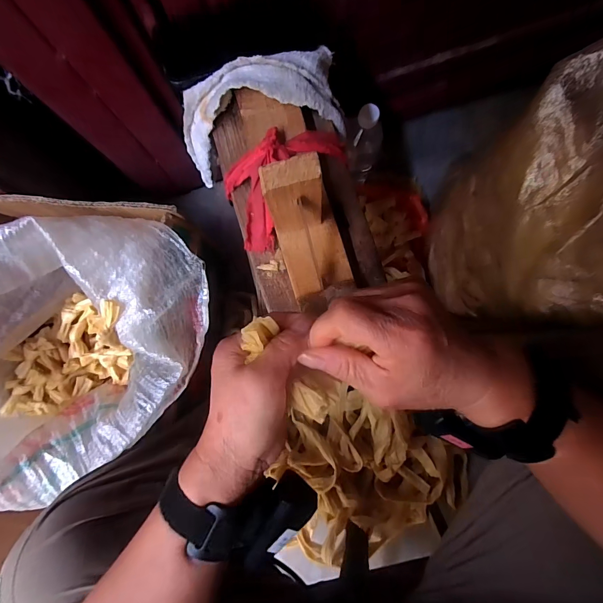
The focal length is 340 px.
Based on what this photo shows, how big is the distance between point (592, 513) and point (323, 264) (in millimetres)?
269

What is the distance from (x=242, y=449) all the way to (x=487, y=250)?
16.15 inches

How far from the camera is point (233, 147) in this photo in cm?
36.0

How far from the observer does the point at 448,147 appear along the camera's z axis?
70.8cm

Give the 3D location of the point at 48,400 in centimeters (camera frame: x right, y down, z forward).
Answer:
(-38.2, 14.9, 51.6)

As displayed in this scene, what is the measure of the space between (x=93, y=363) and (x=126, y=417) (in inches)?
4.97

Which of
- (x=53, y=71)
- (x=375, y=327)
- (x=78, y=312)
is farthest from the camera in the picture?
(x=78, y=312)

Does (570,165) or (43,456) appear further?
(43,456)

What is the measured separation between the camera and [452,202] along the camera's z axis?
21.46 inches

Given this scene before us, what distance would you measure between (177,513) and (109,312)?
0.26 meters

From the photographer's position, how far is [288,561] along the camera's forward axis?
0.64 meters

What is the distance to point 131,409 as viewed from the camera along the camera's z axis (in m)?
0.39

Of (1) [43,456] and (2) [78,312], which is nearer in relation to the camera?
(1) [43,456]

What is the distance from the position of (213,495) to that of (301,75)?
0.38m

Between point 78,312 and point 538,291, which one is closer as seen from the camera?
point 538,291

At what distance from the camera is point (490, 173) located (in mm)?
431

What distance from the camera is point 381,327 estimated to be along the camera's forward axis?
190 millimetres

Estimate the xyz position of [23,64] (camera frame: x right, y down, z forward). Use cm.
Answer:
(-28.1, -24.0, 34.5)

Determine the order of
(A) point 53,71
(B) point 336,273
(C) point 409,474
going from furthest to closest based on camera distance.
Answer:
(C) point 409,474, (A) point 53,71, (B) point 336,273

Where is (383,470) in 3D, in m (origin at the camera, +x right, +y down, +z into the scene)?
(0.134, 0.277, 0.559)

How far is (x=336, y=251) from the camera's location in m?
0.33

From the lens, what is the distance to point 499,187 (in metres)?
0.41

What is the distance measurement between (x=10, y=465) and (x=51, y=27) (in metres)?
0.44
